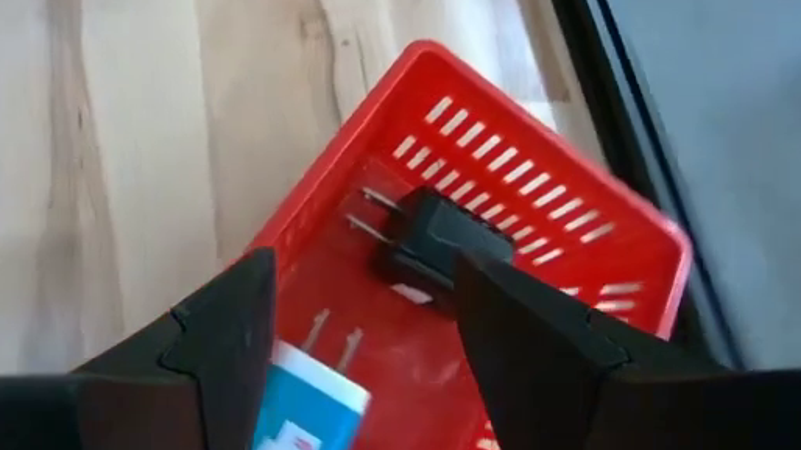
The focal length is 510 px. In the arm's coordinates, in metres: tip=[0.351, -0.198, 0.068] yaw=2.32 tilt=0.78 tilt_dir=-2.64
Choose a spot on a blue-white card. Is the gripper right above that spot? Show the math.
Blue-white card: at (306, 408)
Going straight down, the gripper lands at: (300, 324)
Offset right in the image: about -0.004 m
Offset up in the image: about -0.028 m
Image right, in the arm's axes = (cos(yaw), sin(yaw)) = (cos(2.32), sin(2.32)) = (-0.681, 0.732)
Image up, in the arm's axes = (-sin(yaw), cos(yaw)) = (-0.732, -0.681)
Move = offset right * image right + offset up * image up = -0.004 * (-0.681, 0.732) + (-0.028) * (-0.732, -0.681) = (0.023, 0.016) m
Target = tip + move = (0.351, -0.198) + (0.023, 0.016) = (0.374, -0.182) m
Length of the move = sqrt(0.023^2 + 0.016^2) = 0.028 m
Lined up (within 0.02 m)? 0.028 >= 0.02, so no
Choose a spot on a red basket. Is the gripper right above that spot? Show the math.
Red basket: at (501, 206)
Going straight down, the gripper lands at: (300, 324)
Offset right in the image: about 0.071 m
Offset up in the image: about 0.042 m
Image right, in the arm's axes = (cos(yaw), sin(yaw)) = (cos(2.32), sin(2.32)) = (-0.681, 0.732)
Image up, in the arm's axes = (-sin(yaw), cos(yaw)) = (-0.732, -0.681)
Move = offset right * image right + offset up * image up = 0.071 * (-0.681, 0.732) + 0.042 * (-0.732, -0.681) = (-0.079, 0.023) m
Target = tip + move = (0.351, -0.198) + (-0.079, 0.023) = (0.272, -0.175) m
Length of the move = sqrt((-0.079)^2 + 0.023^2) = 0.082 m
Lined up (within 0.02 m)? 0.082 >= 0.02, so no
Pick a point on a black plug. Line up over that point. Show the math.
Black plug: at (430, 228)
Going straight down, the gripper lands at: (300, 324)
Offset right in the image: about 0.042 m
Offset up in the image: about 0.032 m
Image right, in the arm's axes = (cos(yaw), sin(yaw)) = (cos(2.32), sin(2.32)) = (-0.681, 0.732)
Image up, in the arm's axes = (-sin(yaw), cos(yaw)) = (-0.732, -0.681)
Move = offset right * image right + offset up * image up = 0.042 * (-0.681, 0.732) + 0.032 * (-0.732, -0.681) = (-0.052, 0.009) m
Target = tip + move = (0.351, -0.198) + (-0.052, 0.009) = (0.299, -0.189) m
Length of the move = sqrt((-0.052)^2 + 0.009^2) = 0.053 m
Lined up already (within 0.02 m)? 0.053 >= 0.02, so no
